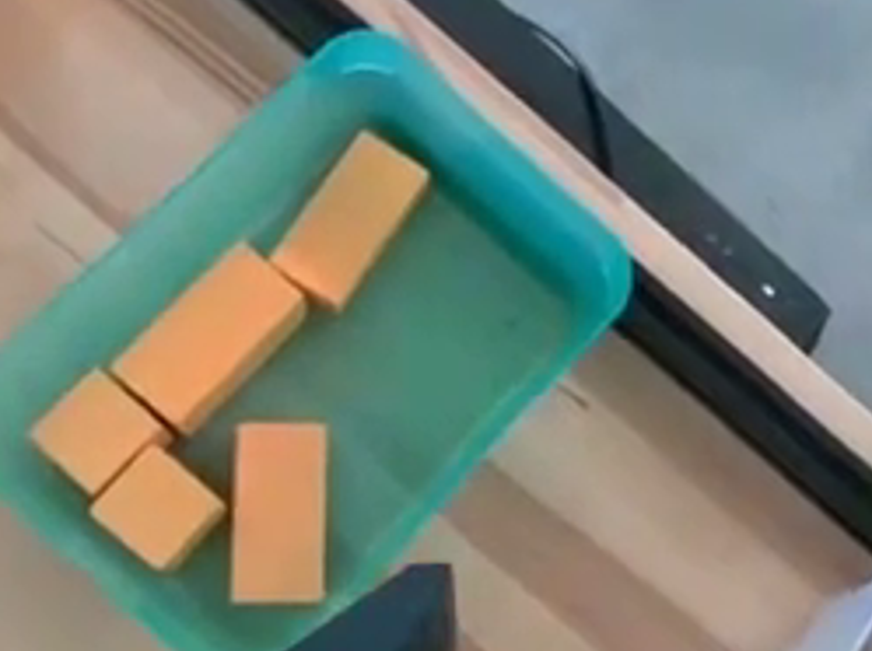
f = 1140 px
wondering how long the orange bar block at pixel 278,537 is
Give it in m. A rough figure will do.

Roughly 0.06 m.

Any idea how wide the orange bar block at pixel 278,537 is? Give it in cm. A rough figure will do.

The orange bar block at pixel 278,537: about 3 cm.

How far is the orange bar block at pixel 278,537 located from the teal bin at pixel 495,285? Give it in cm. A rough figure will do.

Somewhere around 12 cm.

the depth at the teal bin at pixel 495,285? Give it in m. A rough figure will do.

The depth is 0.43 m.

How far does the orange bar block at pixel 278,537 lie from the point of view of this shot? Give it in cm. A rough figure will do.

About 39 cm.

